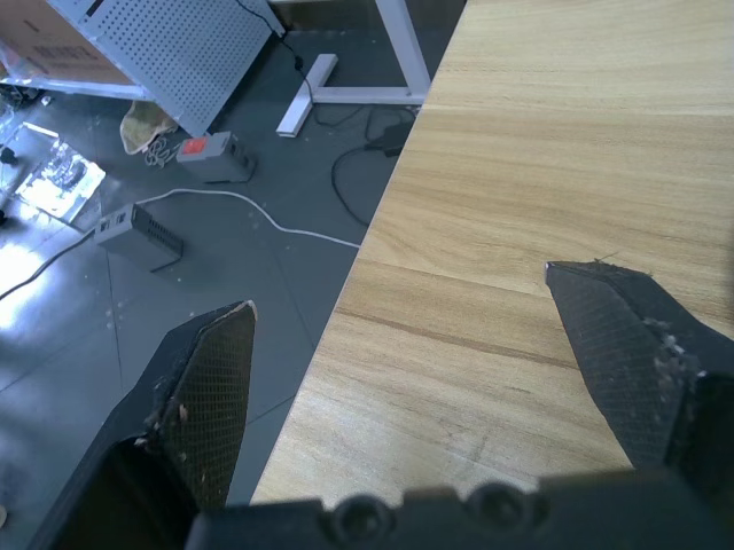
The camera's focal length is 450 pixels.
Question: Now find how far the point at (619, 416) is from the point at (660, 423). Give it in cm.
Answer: 1.1 cm

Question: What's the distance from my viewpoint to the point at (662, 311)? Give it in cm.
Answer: 7.1 cm

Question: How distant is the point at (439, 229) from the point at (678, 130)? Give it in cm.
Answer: 9.3 cm

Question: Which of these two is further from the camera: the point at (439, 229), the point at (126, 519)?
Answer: the point at (439, 229)

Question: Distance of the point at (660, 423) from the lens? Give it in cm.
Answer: 6.7 cm

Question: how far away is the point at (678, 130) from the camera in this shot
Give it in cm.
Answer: 16.3 cm

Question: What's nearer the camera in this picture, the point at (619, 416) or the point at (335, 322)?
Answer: the point at (619, 416)

